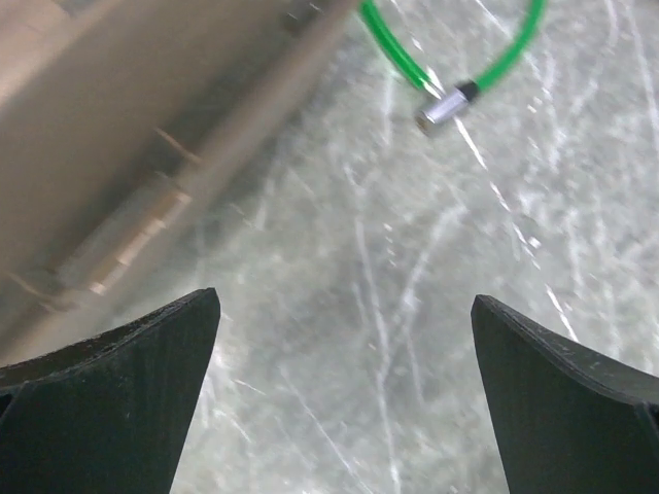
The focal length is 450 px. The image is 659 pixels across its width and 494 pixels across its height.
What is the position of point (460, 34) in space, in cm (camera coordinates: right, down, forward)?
(11.9, -19.2, 39.3)

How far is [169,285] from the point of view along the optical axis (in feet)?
1.119

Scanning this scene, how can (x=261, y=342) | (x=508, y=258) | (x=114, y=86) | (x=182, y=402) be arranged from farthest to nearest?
(x=508, y=258), (x=261, y=342), (x=114, y=86), (x=182, y=402)

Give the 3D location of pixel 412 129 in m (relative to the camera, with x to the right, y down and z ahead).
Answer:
(0.071, -0.100, 0.375)

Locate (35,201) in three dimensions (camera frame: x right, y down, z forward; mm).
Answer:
(-123, -19, 194)

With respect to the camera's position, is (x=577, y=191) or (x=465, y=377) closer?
(x=465, y=377)

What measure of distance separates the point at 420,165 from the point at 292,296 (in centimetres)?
15.2

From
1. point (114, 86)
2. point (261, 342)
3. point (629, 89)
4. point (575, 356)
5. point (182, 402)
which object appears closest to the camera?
point (575, 356)

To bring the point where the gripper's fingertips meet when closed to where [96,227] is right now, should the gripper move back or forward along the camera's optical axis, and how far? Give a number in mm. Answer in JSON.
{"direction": "forward", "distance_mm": 74}

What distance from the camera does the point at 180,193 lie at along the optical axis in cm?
24.1

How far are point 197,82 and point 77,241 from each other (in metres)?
0.099

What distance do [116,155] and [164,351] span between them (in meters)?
0.148

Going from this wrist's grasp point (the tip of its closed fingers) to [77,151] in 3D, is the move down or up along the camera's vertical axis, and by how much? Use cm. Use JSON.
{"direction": "up", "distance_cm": 5.9}

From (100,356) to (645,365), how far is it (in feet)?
1.385

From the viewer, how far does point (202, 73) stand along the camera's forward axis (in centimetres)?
23.7

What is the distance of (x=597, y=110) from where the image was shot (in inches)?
15.45

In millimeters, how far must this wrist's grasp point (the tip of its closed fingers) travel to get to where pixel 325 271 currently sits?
202

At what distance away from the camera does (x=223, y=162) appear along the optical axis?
0.282 metres

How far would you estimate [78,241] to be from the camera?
223 millimetres

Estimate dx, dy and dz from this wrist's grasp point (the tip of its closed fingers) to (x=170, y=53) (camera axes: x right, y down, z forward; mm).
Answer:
(-76, -105, 54)

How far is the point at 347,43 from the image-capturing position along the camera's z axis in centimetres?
38.3

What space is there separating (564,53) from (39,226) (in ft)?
1.426

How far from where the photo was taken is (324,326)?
1.131 ft

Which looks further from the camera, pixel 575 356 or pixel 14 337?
pixel 14 337

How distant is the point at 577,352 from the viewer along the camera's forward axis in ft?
0.301

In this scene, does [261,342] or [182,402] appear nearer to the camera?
[182,402]

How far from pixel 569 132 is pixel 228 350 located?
34.8cm
